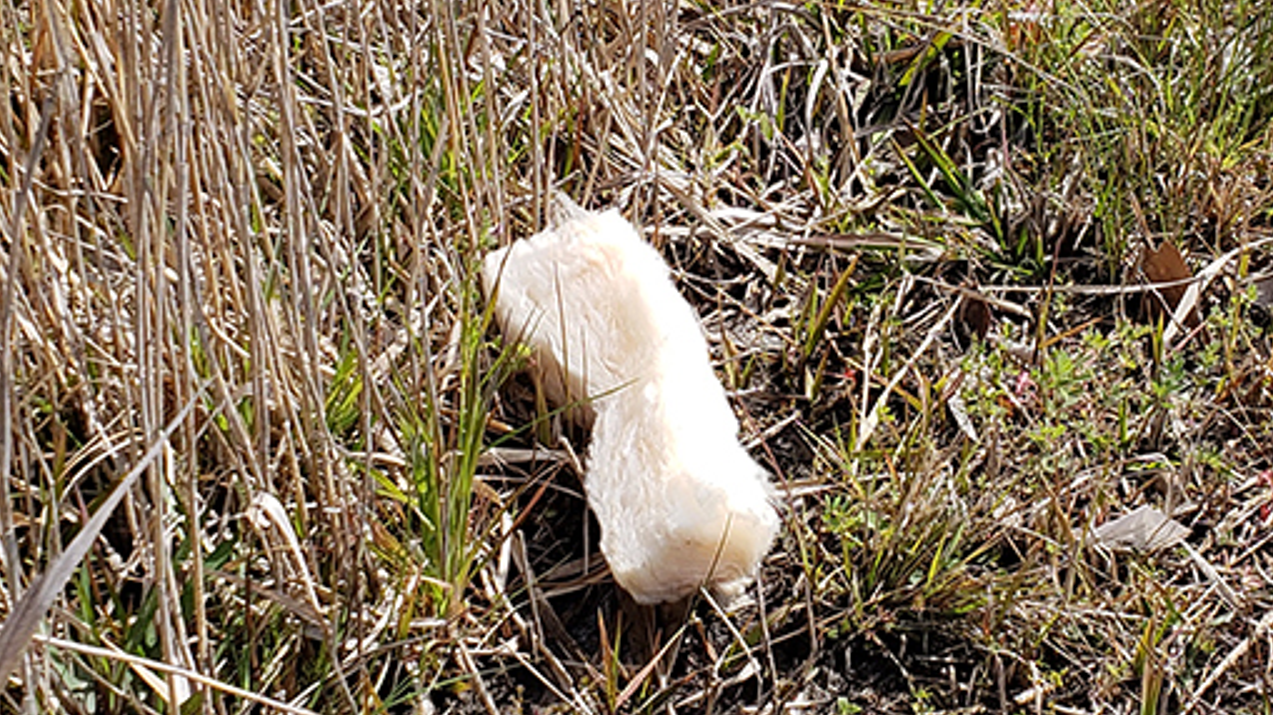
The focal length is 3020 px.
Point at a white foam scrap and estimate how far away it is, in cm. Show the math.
Location: (641, 403)
Opposite edges: (556, 221), (724, 593)
Span in pixels = sqrt((724 - 556)**2 + (593 - 221)**2) = 408 px
Actual span ~ 30.7 cm
Depth = focal length * actual span / span in pixels = 3020 * 30.7 / 408 = 227.2 cm
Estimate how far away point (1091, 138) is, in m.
2.735
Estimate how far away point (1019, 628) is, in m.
2.213
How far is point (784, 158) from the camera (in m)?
2.786
